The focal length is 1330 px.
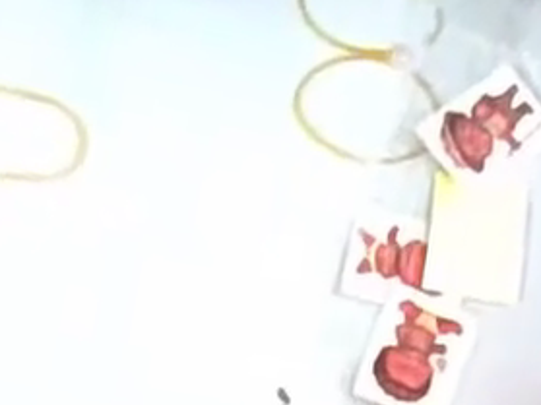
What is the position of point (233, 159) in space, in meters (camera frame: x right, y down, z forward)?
(-0.012, -0.014, 0.430)

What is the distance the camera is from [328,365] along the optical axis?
16.24 inches

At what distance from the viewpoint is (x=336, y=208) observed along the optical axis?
428 millimetres

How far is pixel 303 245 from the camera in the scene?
423 millimetres

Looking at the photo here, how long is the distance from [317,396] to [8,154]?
0.121 m

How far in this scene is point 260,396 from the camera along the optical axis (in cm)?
41.3

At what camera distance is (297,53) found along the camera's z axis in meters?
0.443

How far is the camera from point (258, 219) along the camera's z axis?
1.391ft

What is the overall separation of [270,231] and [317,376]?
0.049m

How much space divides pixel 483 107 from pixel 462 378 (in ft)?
0.297

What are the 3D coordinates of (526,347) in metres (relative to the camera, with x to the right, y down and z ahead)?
(0.082, 0.046, 0.425)

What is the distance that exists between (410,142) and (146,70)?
0.089 metres

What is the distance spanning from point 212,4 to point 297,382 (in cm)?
12.7

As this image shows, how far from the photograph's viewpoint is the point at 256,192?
1.400ft

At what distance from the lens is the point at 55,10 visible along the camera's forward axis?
0.434 meters

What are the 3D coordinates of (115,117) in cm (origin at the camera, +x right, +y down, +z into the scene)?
(-4.9, -2.7, 42.7)

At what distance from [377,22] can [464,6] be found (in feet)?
0.099

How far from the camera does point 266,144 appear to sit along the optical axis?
43.3 centimetres
